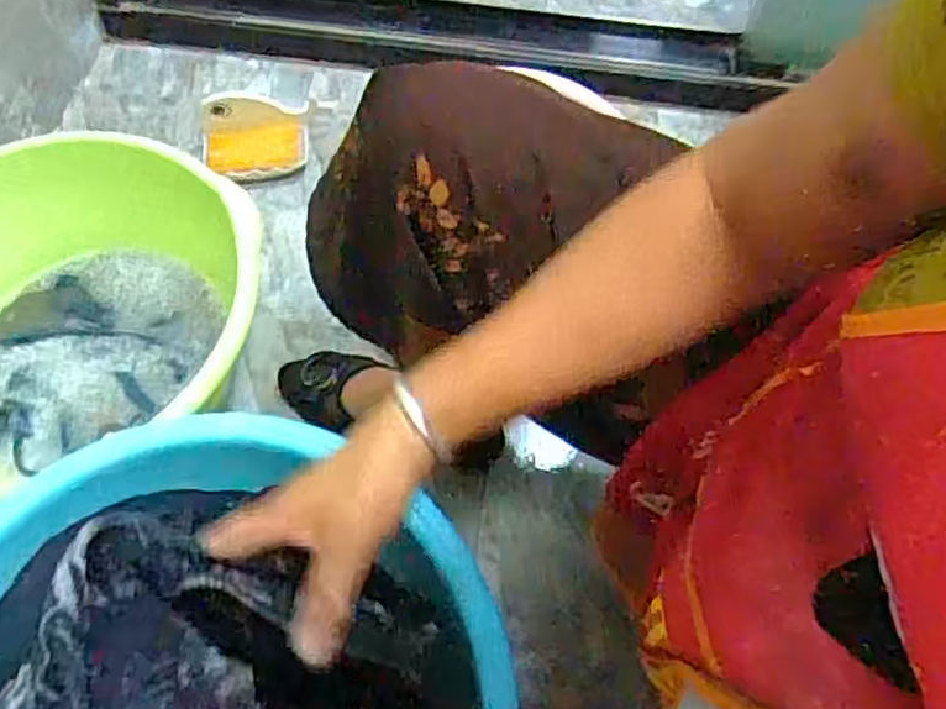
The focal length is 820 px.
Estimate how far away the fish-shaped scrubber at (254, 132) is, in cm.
99.3
